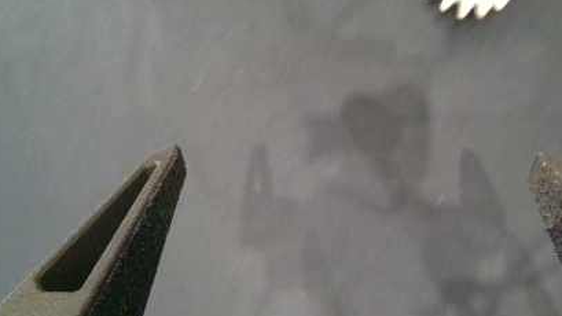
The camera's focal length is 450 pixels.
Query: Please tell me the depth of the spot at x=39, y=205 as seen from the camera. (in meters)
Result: about 0.255 m
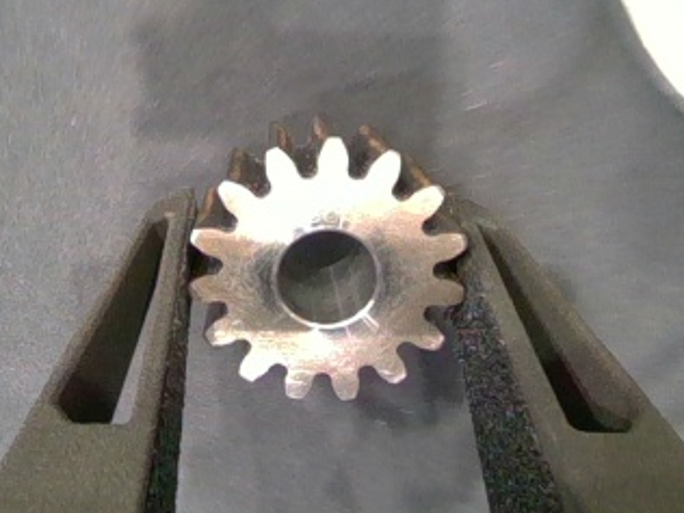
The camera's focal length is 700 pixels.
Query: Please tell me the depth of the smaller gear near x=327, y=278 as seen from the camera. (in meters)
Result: about 0.117 m
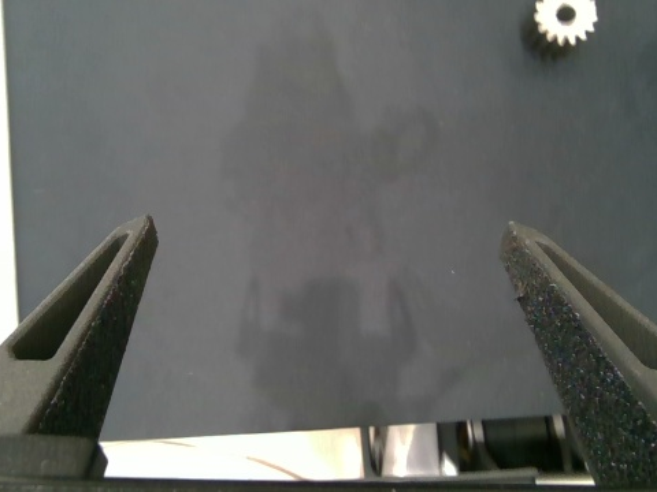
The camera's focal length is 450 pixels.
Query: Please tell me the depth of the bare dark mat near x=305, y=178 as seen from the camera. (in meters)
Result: about 0.348 m
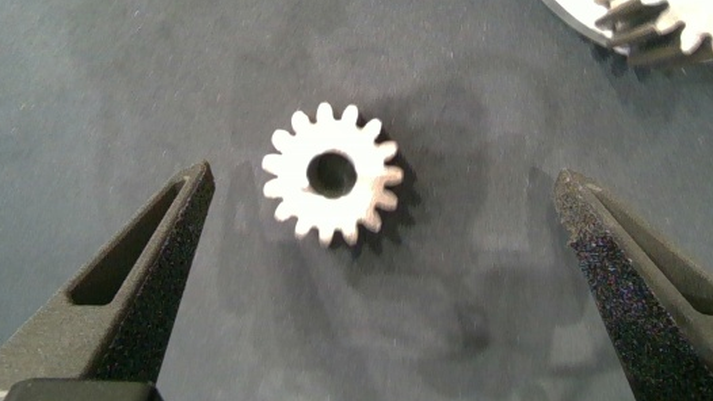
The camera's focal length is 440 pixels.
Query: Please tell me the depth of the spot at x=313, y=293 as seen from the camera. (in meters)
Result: about 0.162 m
